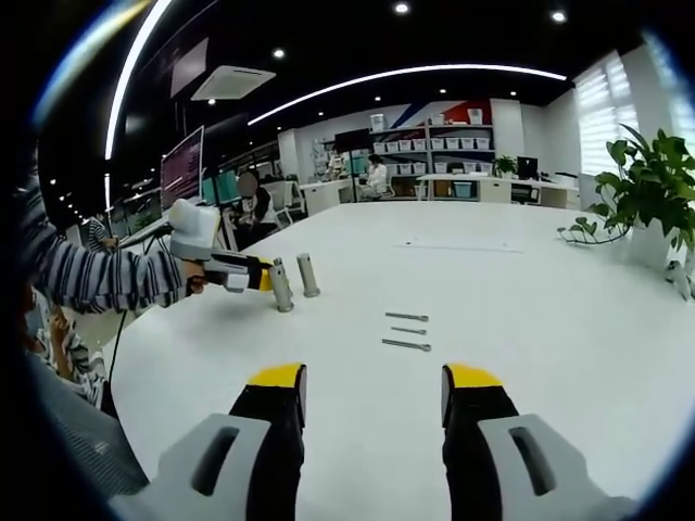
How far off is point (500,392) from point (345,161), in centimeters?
approx 470.9 centimeters

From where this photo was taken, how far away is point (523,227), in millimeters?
That's 548 millimeters.

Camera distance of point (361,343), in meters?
0.240 meters from the camera.

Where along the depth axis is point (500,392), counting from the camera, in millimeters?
71 millimeters, roughly.

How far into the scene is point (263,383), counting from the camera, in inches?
It's about 3.3 inches away.

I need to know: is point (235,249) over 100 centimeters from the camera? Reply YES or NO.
YES

